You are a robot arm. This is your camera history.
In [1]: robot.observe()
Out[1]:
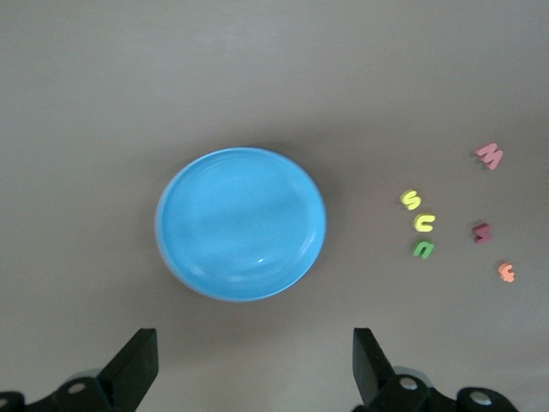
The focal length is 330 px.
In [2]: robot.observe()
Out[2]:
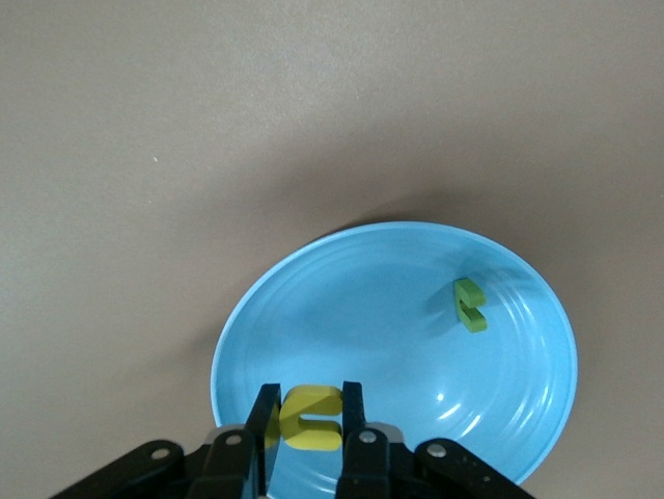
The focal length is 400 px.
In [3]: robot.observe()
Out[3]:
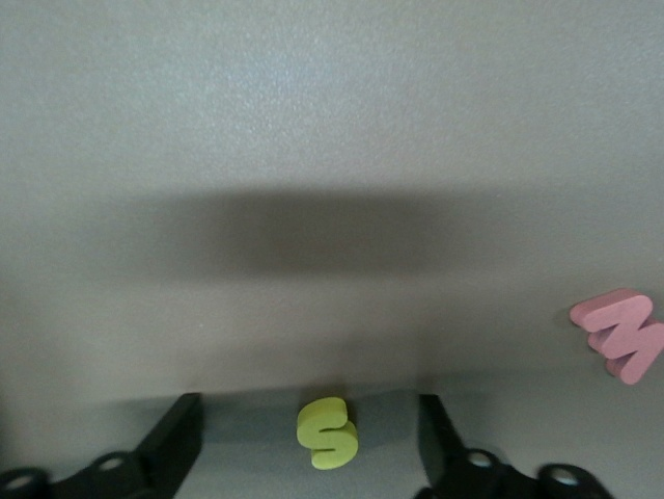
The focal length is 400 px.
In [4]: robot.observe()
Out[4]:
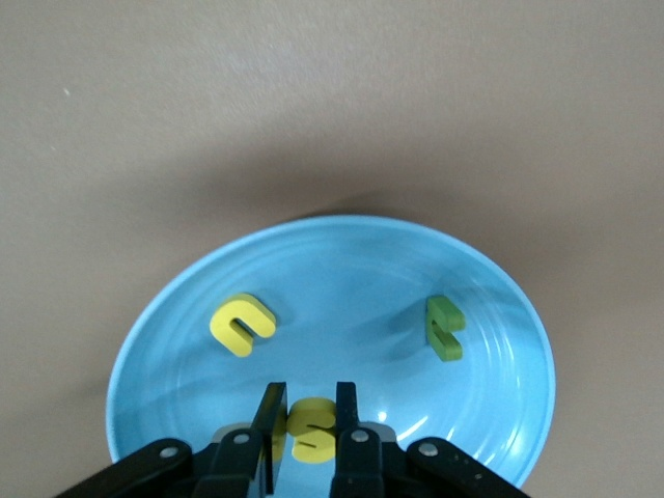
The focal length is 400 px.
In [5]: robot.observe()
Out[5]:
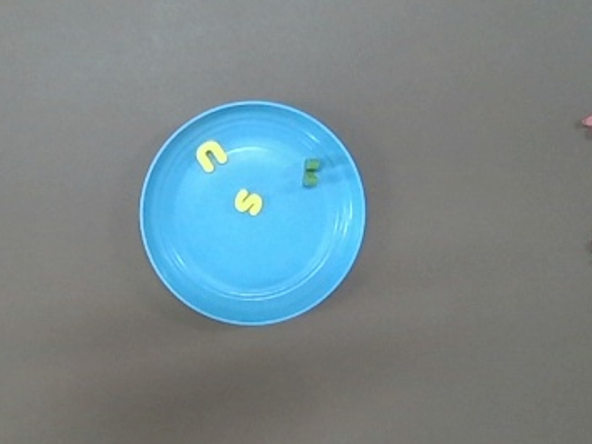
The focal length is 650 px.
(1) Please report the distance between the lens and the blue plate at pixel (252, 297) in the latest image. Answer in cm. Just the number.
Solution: 59
